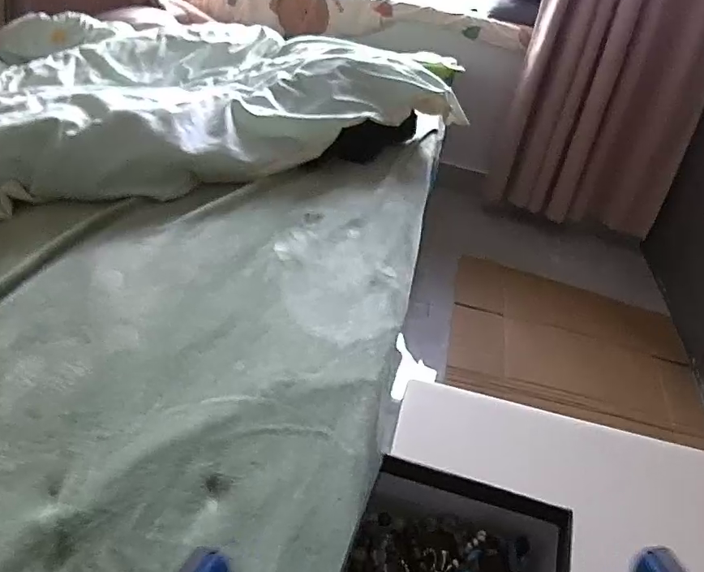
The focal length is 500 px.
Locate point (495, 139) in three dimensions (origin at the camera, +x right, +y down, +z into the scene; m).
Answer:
(0.462, -0.516, 1.602)

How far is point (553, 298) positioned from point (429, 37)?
3.013 ft

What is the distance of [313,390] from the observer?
0.339 meters

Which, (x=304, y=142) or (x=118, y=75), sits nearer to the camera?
(x=304, y=142)

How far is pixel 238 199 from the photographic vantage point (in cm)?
55.9

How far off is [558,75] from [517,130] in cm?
22.3

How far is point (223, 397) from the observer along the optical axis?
0.320 m

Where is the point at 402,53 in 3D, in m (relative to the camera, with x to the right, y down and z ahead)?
(0.134, -0.772, 1.509)

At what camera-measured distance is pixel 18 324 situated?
1.207 ft

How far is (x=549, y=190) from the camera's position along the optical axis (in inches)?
59.57

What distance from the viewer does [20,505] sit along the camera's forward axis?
0.235m

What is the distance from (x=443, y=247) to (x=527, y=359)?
1.523ft

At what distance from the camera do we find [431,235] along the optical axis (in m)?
1.450

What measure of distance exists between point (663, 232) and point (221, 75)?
1.400 m

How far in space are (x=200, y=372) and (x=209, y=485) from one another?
0.094m

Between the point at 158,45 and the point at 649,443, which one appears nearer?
the point at 649,443

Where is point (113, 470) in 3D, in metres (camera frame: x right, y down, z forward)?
(-0.149, 0.102, 0.265)

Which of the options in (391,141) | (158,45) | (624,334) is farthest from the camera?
(624,334)

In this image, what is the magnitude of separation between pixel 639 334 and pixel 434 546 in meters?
1.205

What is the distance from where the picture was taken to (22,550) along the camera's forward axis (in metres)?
0.212

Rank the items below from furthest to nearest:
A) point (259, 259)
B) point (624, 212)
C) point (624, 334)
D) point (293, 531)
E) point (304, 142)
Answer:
1. point (624, 212)
2. point (624, 334)
3. point (304, 142)
4. point (259, 259)
5. point (293, 531)

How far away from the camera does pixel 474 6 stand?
5.138ft

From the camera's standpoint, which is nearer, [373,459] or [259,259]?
[373,459]
